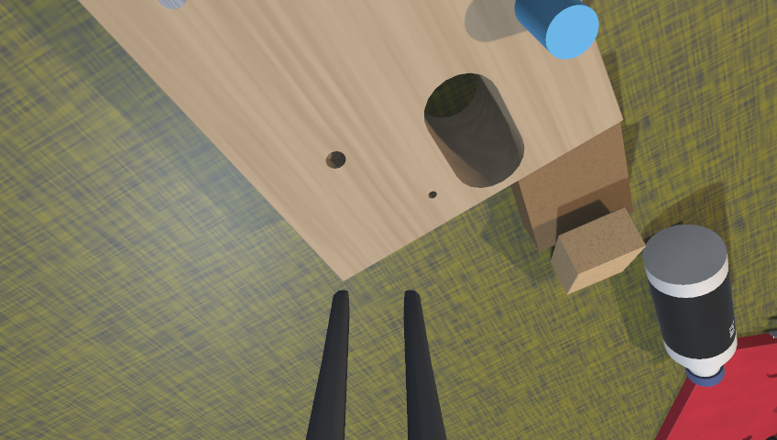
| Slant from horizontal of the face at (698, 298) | 14 deg |
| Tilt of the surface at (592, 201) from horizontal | 0 deg |
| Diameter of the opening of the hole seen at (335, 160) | 0.01 m |
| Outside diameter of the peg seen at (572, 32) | 0.02 m |
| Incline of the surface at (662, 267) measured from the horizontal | 90 deg |
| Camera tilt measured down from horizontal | 50 deg |
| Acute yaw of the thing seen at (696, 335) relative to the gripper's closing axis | 64 deg |
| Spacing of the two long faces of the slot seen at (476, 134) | 0.04 m |
